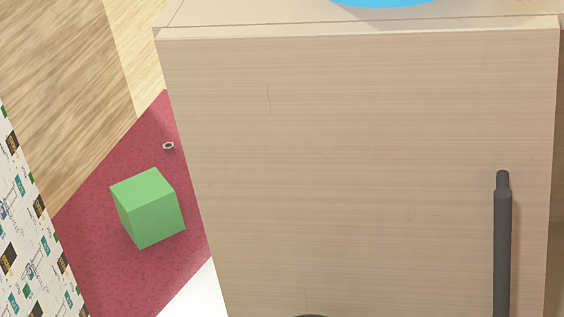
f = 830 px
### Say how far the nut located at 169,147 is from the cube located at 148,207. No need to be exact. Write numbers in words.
sixteen centimetres

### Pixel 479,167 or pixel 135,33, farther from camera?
pixel 135,33

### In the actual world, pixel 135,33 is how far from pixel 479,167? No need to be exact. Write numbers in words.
two hundred thirty-seven centimetres

